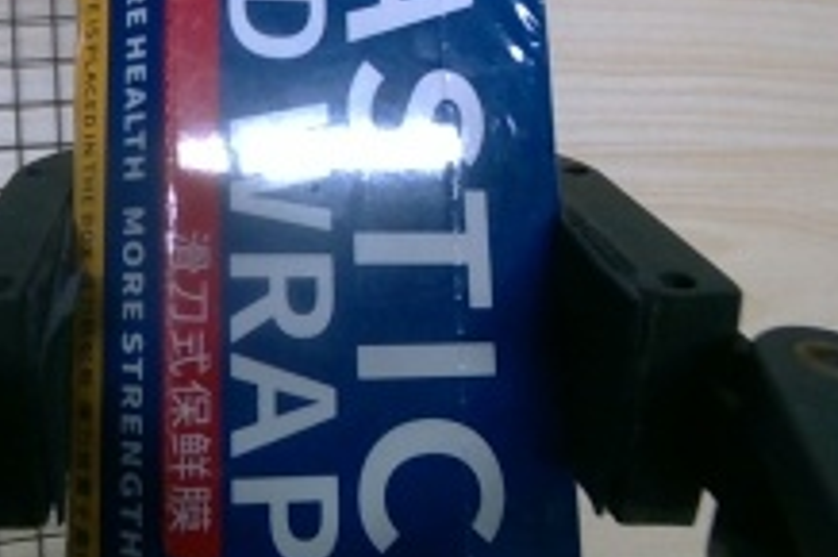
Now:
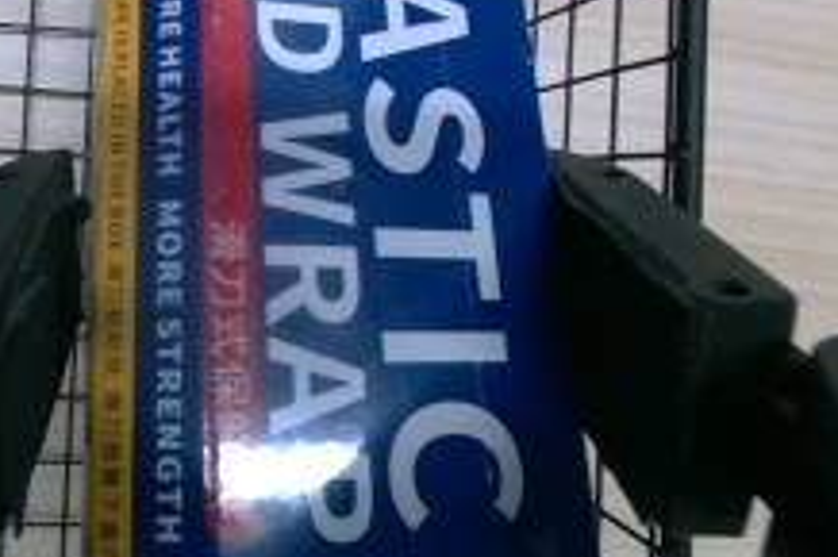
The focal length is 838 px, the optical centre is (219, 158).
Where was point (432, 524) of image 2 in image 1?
on the gripper
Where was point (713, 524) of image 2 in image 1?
on the gripper
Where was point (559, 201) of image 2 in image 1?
on the gripper
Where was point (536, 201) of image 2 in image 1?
on the gripper
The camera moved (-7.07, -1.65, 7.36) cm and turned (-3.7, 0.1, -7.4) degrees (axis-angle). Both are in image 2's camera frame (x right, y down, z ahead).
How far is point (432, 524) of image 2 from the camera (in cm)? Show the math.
Match in image 1: it moves with the camera, so can't triangulate
Depth by eye: about 6.7 cm
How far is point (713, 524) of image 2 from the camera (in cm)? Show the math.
Match in image 1: it moves with the camera, so can't triangulate
Depth by eye: about 7.1 cm
